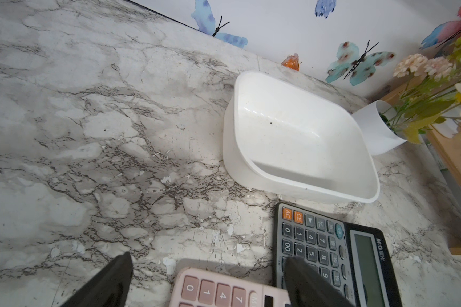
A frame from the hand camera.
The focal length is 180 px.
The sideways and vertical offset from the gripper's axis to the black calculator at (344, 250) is 19.4 centimetres to the right and 12.9 centimetres down.
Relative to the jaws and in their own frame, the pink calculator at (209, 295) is 0.2 centimetres to the right, 10.9 centimetres down and 4.4 centimetres forward.
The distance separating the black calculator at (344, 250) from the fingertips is 25.8 centimetres.
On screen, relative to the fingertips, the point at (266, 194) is higher.
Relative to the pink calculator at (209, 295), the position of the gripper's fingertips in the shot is higher.
